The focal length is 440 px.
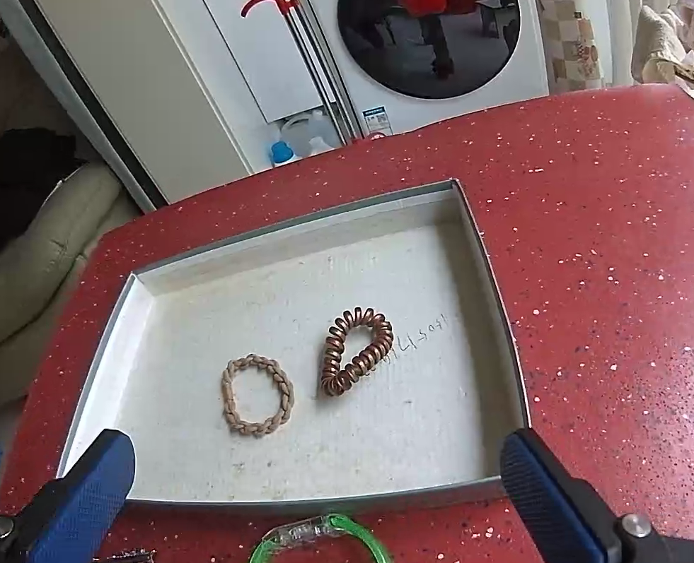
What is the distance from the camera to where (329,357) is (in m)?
0.254

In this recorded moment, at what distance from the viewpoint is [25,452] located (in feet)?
0.995

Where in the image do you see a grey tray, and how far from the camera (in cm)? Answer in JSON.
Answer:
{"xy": [498, 325], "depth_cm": 22.6}

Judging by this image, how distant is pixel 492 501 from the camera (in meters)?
0.182

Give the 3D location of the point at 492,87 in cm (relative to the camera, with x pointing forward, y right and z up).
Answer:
(112.6, 42.5, 56.6)

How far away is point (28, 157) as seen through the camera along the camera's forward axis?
1013 mm

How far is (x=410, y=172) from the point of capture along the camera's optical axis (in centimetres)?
38.6

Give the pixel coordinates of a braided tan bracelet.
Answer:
[256,393]

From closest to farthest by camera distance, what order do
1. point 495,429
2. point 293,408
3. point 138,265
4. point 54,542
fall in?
1. point 54,542
2. point 495,429
3. point 293,408
4. point 138,265

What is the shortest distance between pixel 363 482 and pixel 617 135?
0.365 metres

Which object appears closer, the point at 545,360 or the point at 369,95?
the point at 545,360

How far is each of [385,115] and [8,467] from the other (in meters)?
1.212

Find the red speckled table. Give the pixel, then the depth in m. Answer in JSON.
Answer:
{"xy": [681, 322], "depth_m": 0.203}

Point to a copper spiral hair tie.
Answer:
[354, 350]

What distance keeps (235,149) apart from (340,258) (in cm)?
77.7

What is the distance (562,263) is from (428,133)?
22.0cm

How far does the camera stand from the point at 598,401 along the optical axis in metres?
0.196

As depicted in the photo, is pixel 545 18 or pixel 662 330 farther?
pixel 545 18

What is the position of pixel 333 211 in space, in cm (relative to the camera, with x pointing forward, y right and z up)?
(32.0, -1.0, 5.2)

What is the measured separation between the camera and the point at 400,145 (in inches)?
16.69

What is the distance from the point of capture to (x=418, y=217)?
320 mm
